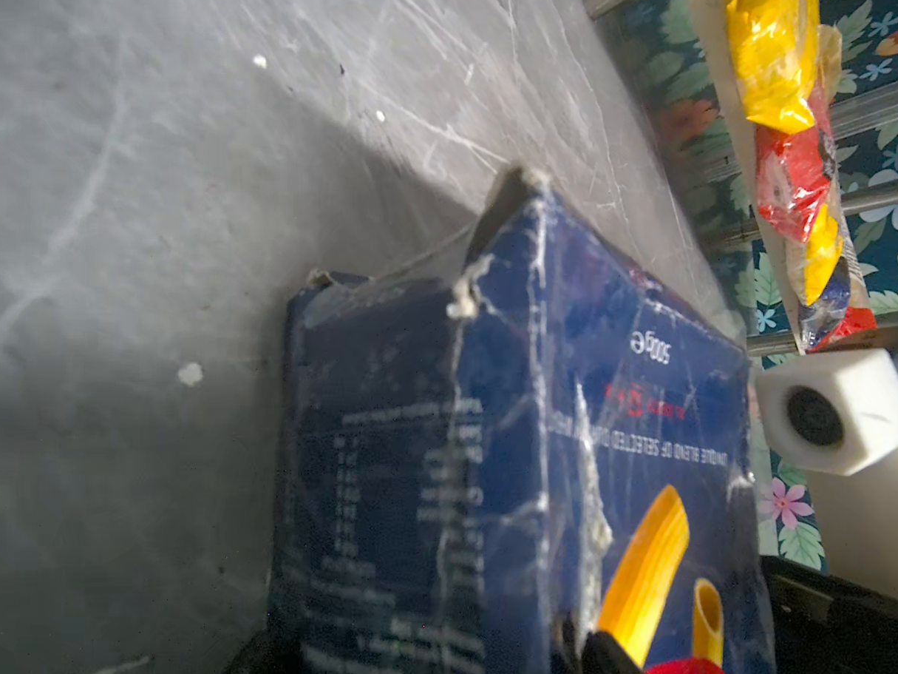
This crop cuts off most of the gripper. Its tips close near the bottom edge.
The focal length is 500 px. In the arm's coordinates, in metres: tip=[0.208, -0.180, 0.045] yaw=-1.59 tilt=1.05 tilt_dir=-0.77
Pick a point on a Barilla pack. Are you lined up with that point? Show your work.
Barilla pack: at (519, 483)
Spot straight below the gripper: (324, 626)
Error right in the picture ≈ -0.015 m (measured parallel to the ground, though from here the point appears right of the landing spot)
Error up in the picture ≈ 0.030 m
Picture right, in the arm's axes = (cos(yaw), sin(yaw)) = (cos(-1.59), sin(-1.59)) = (-0.019, -1.000)
Picture up, in the arm's axes = (-sin(yaw), cos(yaw)) = (1.000, -0.019)
Move = error right * picture right + error up * picture up = -0.015 * (-0.019, -1.000) + 0.030 * (1.000, -0.019) = (0.030, 0.014) m
Goal = tip + move = (0.208, -0.180) + (0.030, 0.014) = (0.238, -0.166) m
Length of the move = sqrt(0.030^2 + 0.014^2) = 0.033 m
Lined up (within 0.02 m)? 0.033 >= 0.02, so no
